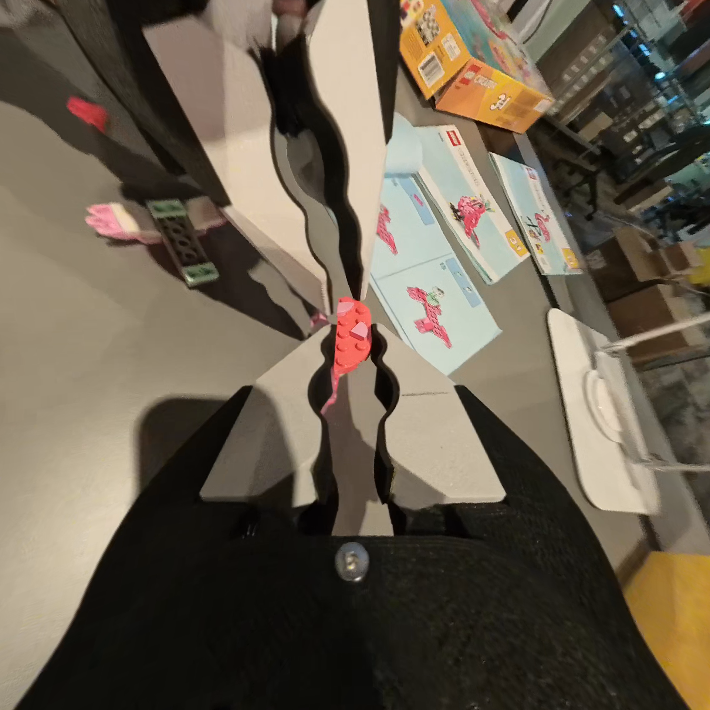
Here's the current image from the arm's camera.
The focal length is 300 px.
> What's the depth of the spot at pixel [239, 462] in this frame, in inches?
2.8in
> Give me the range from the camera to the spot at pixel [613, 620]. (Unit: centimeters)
4.7cm
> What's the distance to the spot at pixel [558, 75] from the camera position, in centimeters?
265.5cm
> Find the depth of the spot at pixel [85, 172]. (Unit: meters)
0.158m
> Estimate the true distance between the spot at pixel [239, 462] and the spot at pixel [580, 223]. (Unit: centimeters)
378.1cm
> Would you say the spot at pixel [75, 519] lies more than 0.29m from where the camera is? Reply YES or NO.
NO
